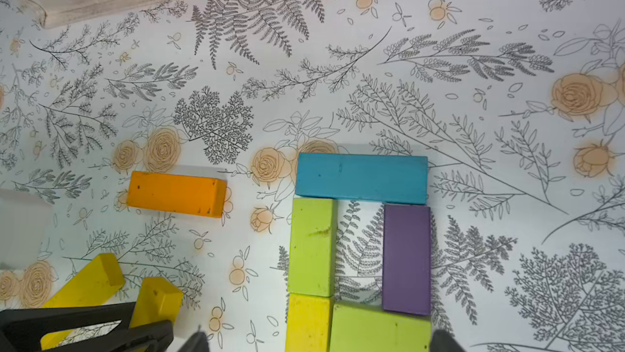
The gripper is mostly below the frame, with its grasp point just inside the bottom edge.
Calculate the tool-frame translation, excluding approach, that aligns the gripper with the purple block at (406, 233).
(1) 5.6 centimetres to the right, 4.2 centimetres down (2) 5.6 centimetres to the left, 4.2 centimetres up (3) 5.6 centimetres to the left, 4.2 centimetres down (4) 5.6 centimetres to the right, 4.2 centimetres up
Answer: (1)
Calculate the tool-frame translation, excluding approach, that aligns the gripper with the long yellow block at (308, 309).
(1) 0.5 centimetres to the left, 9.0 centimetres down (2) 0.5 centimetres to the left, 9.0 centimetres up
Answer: (1)
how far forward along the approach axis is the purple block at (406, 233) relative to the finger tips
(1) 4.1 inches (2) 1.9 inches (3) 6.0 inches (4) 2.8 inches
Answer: (1)
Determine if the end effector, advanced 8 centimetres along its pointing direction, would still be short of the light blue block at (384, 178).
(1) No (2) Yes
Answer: (2)
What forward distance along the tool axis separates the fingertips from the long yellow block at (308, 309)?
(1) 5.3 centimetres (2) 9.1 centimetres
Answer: (2)
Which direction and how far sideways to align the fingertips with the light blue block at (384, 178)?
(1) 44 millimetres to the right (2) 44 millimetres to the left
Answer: (1)
